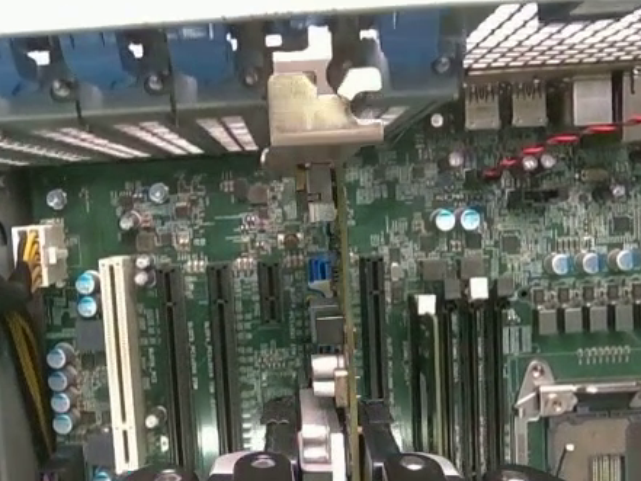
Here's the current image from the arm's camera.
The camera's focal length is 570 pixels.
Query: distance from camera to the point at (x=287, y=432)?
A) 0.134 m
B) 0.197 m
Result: A
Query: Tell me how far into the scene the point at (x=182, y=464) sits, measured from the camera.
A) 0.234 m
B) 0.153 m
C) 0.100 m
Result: A
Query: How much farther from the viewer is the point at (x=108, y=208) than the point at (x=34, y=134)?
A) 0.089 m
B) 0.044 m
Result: A
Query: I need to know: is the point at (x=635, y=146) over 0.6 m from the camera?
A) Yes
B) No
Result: B
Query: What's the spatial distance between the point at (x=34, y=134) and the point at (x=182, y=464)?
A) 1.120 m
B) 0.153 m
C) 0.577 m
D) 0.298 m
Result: B
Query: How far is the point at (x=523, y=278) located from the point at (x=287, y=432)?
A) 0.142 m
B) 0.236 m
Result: A
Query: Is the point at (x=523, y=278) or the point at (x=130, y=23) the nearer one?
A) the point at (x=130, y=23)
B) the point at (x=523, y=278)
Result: A
